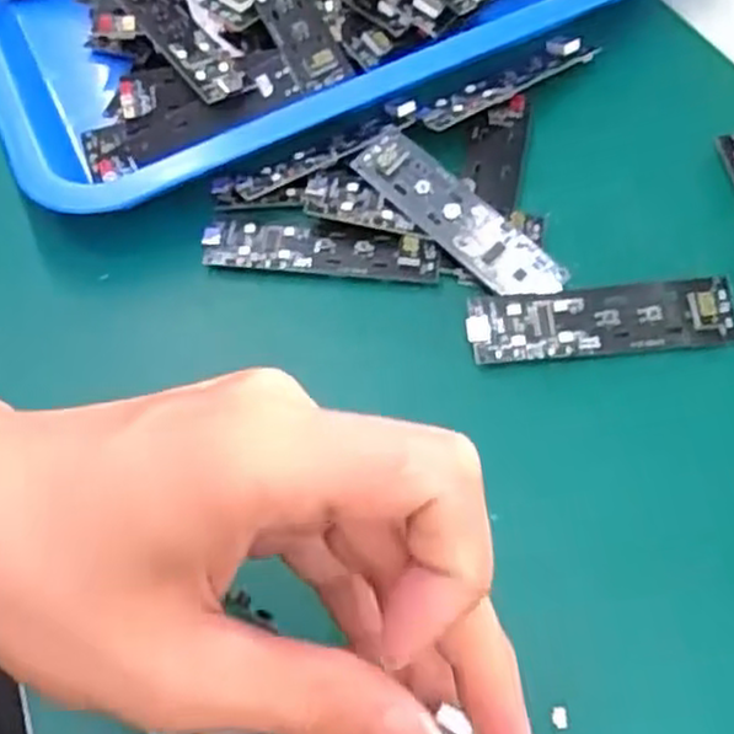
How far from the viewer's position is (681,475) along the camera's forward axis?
309mm

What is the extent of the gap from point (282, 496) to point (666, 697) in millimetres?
157

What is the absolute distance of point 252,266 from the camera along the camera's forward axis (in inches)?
13.51

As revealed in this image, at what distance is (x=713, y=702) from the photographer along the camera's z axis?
0.927 feet

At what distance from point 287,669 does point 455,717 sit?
4.3 cm

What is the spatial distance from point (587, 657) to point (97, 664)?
0.155 meters

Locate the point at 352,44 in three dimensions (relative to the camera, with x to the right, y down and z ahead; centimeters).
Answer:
(-0.6, -14.1, 37.2)

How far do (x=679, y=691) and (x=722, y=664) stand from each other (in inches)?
0.60

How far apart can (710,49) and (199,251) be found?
25.0cm

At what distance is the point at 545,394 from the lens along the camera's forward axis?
1.047 feet

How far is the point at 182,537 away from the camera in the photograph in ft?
0.593

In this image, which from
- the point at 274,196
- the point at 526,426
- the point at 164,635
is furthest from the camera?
the point at 274,196

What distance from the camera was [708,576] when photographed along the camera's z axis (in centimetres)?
29.6

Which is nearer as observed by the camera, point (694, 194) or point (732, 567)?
point (732, 567)

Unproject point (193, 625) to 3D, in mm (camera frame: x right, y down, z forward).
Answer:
(-35, 50, 188)

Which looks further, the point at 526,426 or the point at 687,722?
the point at 526,426

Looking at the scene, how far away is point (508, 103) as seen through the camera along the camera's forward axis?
0.370m

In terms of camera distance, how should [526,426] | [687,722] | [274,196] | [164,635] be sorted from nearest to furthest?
[164,635] → [687,722] → [526,426] → [274,196]

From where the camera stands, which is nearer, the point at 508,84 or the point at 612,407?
the point at 612,407

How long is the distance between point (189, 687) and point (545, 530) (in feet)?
0.470

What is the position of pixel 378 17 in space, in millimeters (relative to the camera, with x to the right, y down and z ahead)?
(5, -156, 377)

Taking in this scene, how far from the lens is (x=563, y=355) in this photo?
1.062 ft

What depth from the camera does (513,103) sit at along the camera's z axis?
0.371 metres
